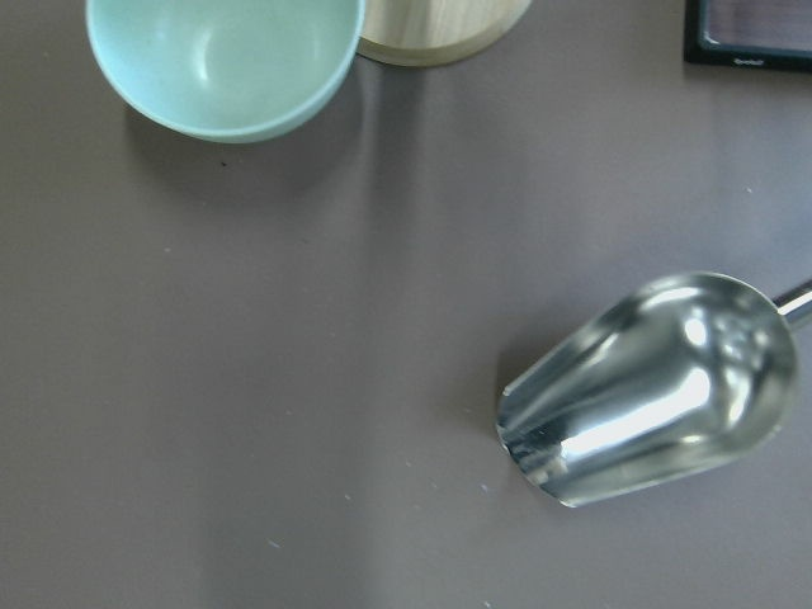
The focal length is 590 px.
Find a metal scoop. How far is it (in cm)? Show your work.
Location: (675, 381)
Opposite edges: (635, 292), (689, 473)
Span in the image = sqrt((689 - 635)^2 + (473 - 292)^2) = 189 px
True span ≈ 9.6 cm
Distance from the camera = focal length * true span / span in the image = 590 * 9.6 / 189 = 30.0 cm
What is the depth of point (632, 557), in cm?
32.0
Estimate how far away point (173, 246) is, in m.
0.33
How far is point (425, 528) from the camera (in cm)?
32.1
